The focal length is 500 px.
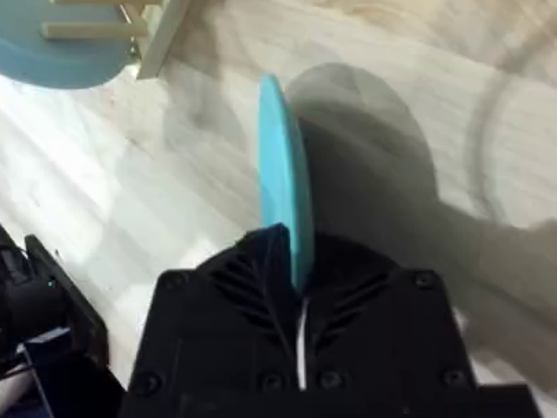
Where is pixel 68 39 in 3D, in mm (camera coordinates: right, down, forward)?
(-110, -89, 265)

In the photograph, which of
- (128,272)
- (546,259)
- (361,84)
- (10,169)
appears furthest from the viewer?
(10,169)

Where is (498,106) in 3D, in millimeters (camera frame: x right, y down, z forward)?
(75, -35, 168)

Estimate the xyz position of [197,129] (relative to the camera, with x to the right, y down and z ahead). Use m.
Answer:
(-0.049, -0.048, 0.308)

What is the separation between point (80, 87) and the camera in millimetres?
268

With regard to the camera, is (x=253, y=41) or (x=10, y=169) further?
(x=10, y=169)

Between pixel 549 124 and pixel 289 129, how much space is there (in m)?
0.086

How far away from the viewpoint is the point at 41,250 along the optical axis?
63.1cm

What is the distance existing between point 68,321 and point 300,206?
51.2cm

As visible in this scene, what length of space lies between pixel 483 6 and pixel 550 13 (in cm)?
2.2

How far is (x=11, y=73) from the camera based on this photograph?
0.244m

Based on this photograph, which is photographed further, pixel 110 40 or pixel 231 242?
pixel 231 242

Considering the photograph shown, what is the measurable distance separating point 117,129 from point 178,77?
0.104 m

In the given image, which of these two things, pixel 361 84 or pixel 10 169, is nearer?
pixel 361 84

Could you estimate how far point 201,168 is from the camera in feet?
1.042

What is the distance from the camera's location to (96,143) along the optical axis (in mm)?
425

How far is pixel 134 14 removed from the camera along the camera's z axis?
300 millimetres

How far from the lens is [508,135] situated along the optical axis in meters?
0.168

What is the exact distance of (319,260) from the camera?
0.558 ft

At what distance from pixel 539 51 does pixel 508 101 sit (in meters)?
0.018

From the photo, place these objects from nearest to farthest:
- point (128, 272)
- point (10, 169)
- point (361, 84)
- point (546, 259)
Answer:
point (546, 259) < point (361, 84) < point (128, 272) < point (10, 169)

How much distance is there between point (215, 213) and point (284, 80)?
111 millimetres

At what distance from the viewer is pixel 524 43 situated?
0.510 feet
